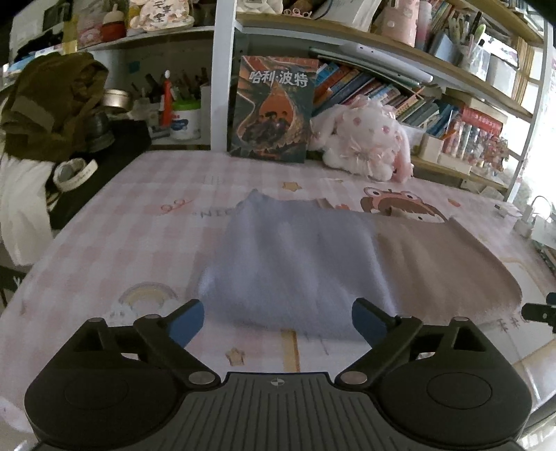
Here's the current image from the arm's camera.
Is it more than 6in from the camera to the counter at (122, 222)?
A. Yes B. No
A
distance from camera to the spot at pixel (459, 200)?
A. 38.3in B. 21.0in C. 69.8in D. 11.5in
B
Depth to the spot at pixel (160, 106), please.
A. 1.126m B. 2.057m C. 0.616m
C
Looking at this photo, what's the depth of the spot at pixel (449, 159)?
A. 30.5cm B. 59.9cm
B
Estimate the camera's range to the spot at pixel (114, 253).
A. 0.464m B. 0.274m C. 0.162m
B
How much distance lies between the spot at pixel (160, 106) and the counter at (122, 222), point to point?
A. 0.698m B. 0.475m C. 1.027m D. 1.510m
B
